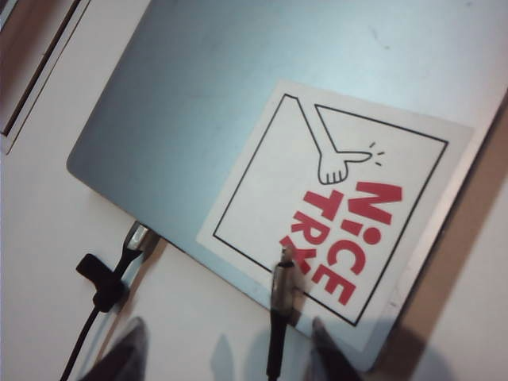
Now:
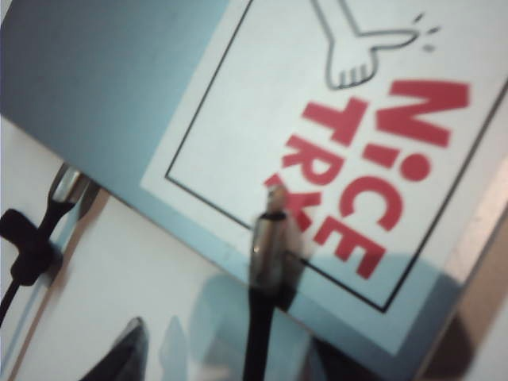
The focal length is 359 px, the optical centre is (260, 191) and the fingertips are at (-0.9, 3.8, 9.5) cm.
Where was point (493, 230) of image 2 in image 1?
[417, 276]
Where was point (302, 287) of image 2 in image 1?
[304, 311]
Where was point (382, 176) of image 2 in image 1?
[353, 240]
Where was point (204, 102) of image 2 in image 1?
[239, 187]
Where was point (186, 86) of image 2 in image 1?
[227, 175]
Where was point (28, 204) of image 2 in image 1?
[102, 250]
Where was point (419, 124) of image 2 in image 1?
[373, 209]
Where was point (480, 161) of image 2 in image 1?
[408, 234]
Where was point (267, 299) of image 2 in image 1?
[282, 318]
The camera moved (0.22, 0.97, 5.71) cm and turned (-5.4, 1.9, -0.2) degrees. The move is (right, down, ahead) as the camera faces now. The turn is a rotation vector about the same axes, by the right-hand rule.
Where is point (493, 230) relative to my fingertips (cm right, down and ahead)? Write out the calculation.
Same point in image 1: (417, 276)
Lens distortion: small
Without the rotation = (417, 276) rotated by (5.4, -1.9, 0.2) degrees = (400, 241)
Disparity in x = 400 - 493 = -93 px
Pixels from centre = 400 - 260 = 140 px
Depth = (focal length * move right - pixels from centre * move ahead) / disparity = (359 * 0.22 - 140 * 5.71) / (-93) = (78.98 - 799.4) / (-93) = -720.42 / (-93) = 7.7 cm
Right of the camera = (x - centre x) * depth / focal length = (493 - 260) * 7.7 / 359 = 5.0 cm
Down from the camera = (y - centre y) * depth / focal length = (230 - 191) * 7.7 / 359 = 0.8 cm
From the fingertips = (right, down, depth) - fingertips = (5.0, 0.8, 7.7) - (-0.9, 3.8, 9.5) = (5.9, -3.0, -1.8) cm
Between the fingers? no
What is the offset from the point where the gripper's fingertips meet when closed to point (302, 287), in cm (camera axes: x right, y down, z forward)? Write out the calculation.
Same point in image 1: (304, 311)
Lens distortion: small
Without the rotation = (304, 311) rotated by (5.4, -1.9, 0.2) degrees = (291, 274)
Disparity in y = 274 - 287 = -13 px
Pixels from centre = 274 - 191 = 83 px
Depth = (focal length * move down - pixels from centre * move ahead) / disparity = (359 * 0.97 - 83 * 5.71) / (-13) = (348.23 - 473.93) / (-13) = -125.7 / (-13) = 9.7 cm
Right of the camera = (x - centre x) * depth / focal length = (302 - 260) * 9.7 / 359 = 1.1 cm
Down from the camera = (y - centre y) * depth / focal length = (287 - 191) * 9.7 / 359 = 2.6 cm
From the fingertips = (right, down, depth) - fingertips = (1.1, 2.6, 9.7) - (-0.9, 3.8, 9.5) = (2.0, -1.2, 0.2) cm
Between the fingers? maybe
